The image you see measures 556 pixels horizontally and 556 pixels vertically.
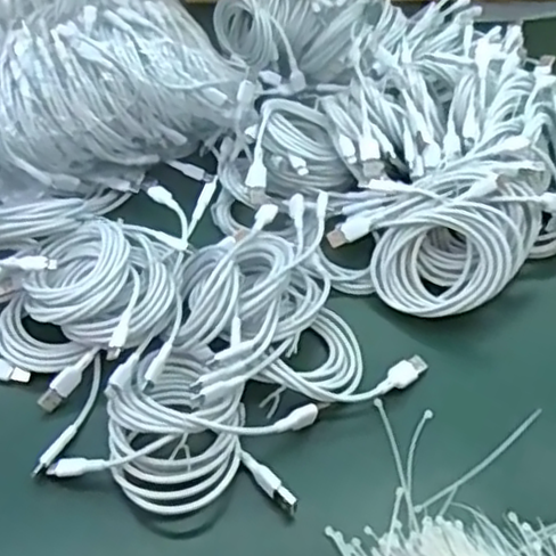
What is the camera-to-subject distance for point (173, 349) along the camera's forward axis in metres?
0.514

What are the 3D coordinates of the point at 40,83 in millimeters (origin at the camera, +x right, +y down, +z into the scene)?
(-192, -157, 567)

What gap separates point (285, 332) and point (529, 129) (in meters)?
0.258

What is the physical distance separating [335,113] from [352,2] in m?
0.162

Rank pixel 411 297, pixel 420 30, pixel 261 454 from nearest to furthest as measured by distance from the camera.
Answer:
pixel 261 454 → pixel 411 297 → pixel 420 30

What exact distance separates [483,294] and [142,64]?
312 millimetres

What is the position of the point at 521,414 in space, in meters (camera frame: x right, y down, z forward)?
(0.159, 0.088, 0.533)

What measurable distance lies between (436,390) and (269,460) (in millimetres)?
128

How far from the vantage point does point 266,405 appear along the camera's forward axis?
511 mm

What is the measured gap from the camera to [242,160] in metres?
0.653

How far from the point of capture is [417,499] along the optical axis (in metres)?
0.490

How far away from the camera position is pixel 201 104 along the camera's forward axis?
610mm

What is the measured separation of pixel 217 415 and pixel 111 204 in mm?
231

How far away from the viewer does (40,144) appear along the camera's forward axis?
1.900ft

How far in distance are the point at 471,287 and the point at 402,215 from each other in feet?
0.232

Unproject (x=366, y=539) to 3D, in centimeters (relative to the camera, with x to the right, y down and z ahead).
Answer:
(4.9, 15.1, 46.6)

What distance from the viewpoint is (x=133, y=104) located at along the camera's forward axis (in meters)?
0.578

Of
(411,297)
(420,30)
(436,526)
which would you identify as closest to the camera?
(436,526)

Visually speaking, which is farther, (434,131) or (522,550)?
(434,131)

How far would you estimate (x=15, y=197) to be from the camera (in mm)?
580

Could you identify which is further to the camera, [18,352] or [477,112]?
[477,112]

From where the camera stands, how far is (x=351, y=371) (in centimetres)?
54.3

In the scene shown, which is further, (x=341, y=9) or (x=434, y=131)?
(x=341, y=9)
